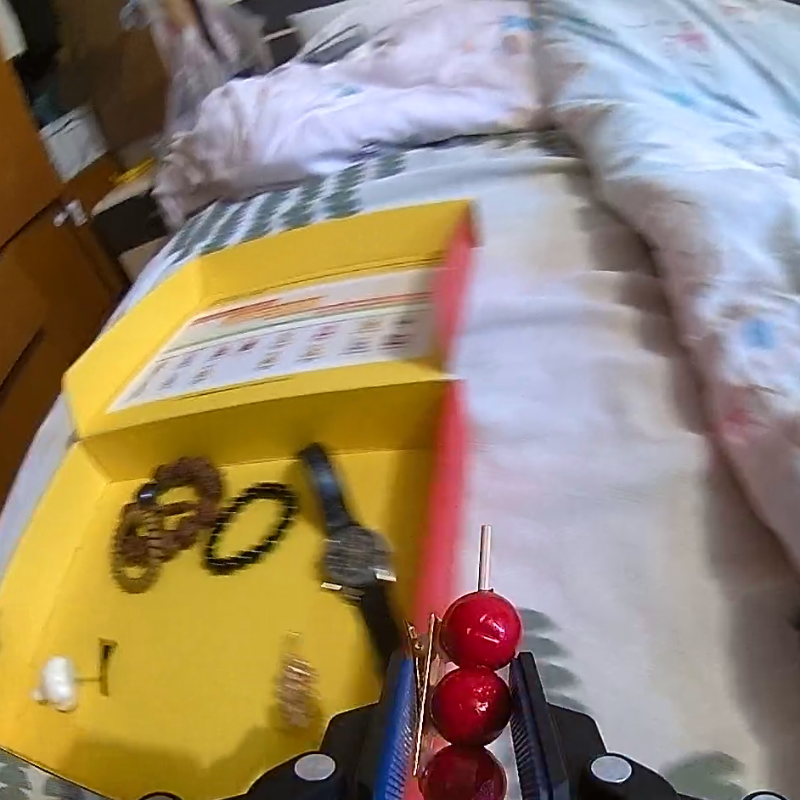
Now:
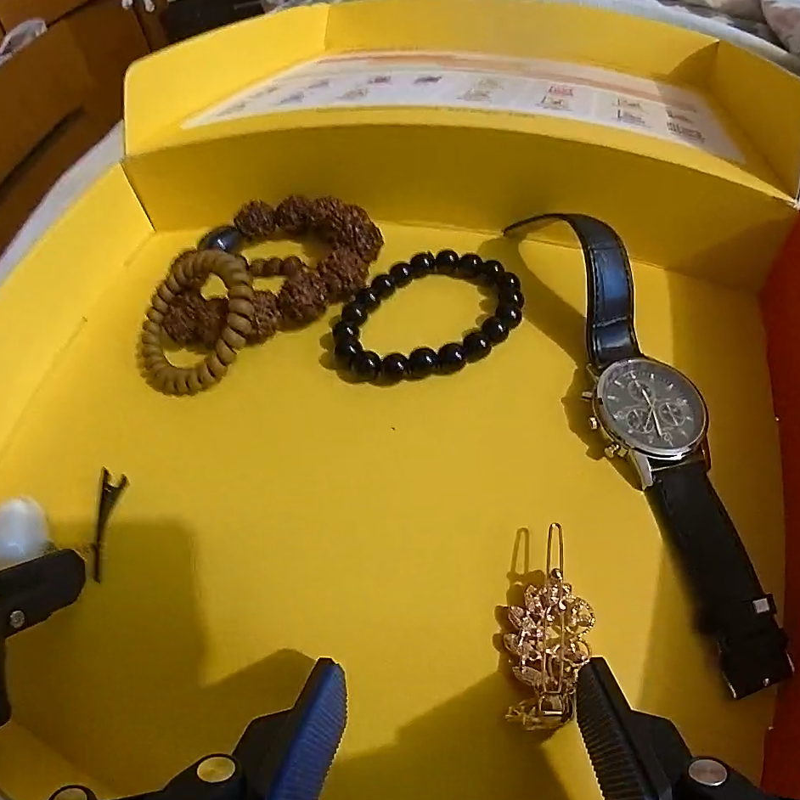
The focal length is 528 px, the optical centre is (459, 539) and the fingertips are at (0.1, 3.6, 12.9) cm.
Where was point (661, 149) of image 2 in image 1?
[363, 375]
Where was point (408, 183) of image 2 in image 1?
[236, 439]
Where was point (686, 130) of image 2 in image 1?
[398, 337]
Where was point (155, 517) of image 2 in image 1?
[130, 662]
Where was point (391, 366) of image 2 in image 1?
[232, 564]
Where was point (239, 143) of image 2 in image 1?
[141, 429]
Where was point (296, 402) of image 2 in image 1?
[191, 589]
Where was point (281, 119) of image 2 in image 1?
[162, 407]
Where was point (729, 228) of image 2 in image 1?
[418, 409]
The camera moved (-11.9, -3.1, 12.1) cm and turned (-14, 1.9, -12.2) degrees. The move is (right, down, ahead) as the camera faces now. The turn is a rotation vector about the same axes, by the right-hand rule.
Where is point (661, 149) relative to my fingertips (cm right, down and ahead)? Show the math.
In image 1: (363, 375)
Lens distortion: too large to triangulate
Depth by eye ≈ 15.4 cm
Right of the camera ≈ 8.0 cm
Down from the camera ≈ -15.4 cm
From the fingertips = (right, down, depth) - fingertips = (8.0, -15.4, 15.4) - (0.1, 3.6, 12.9) = (7.9, -19.0, 2.5) cm
Would closing now pinch that exact spot? no
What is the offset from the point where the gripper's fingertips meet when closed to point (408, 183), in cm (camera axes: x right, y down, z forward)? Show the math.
In image 1: (236, 439)
Lens distortion: too large to triangulate
Depth by eye ≈ 18.8 cm
Right of the camera ≈ -2.2 cm
Down from the camera ≈ -15.3 cm
From the fingertips = (right, down, depth) - fingertips = (-2.2, -15.3, 18.8) - (0.1, 3.6, 12.9) = (-2.3, -18.9, 5.9) cm
Would closing now pinch that exact spot? no
